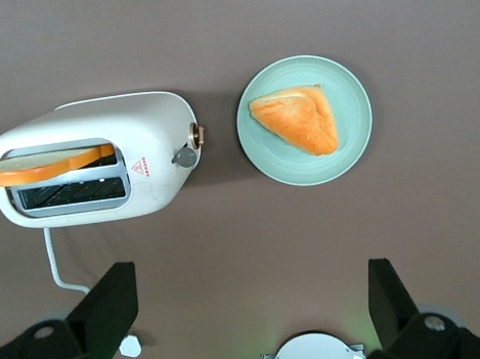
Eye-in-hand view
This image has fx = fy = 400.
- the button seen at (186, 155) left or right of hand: Left.
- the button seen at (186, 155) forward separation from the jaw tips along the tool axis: 31.3 cm.
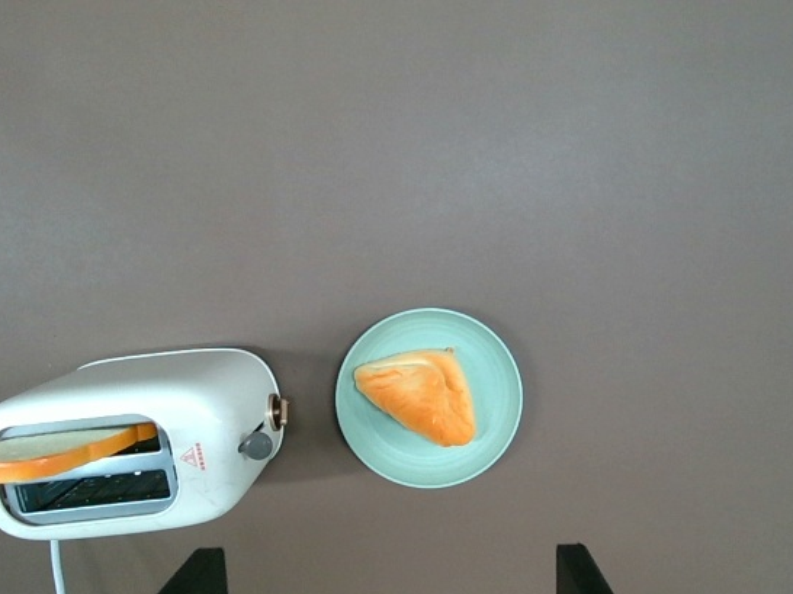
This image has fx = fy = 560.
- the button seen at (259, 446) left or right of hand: Left.
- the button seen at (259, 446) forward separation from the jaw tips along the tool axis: 31.4 cm.
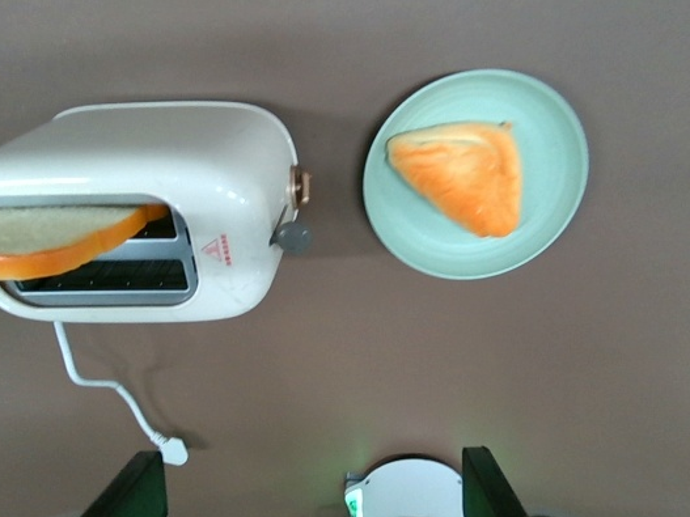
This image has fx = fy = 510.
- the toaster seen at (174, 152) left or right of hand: Left.
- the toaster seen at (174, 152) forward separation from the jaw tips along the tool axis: 19.0 cm.
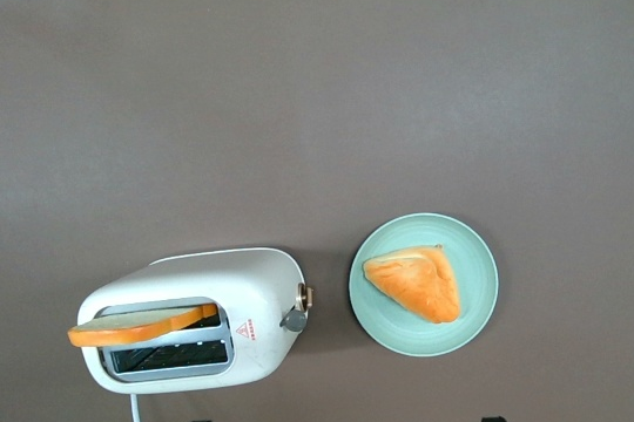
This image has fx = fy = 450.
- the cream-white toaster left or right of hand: Left.
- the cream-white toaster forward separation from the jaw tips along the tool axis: 32.6 cm.
